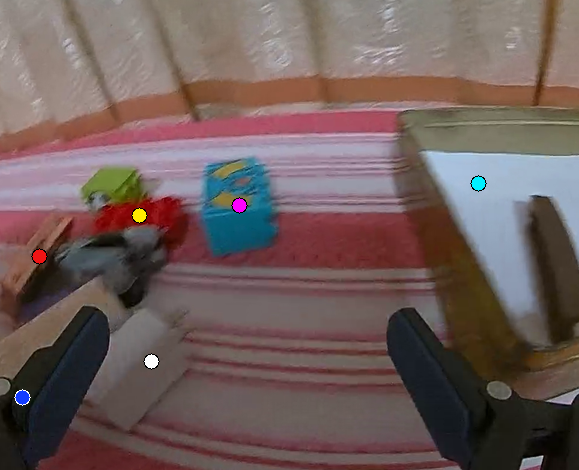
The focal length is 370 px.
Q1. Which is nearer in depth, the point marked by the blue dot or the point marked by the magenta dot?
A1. The point marked by the blue dot

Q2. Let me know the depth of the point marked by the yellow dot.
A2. 0.235 m

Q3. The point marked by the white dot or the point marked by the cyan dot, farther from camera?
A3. The point marked by the cyan dot

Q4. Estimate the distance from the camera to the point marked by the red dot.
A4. 0.189 m

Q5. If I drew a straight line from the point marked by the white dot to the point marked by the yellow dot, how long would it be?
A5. 0.121 m

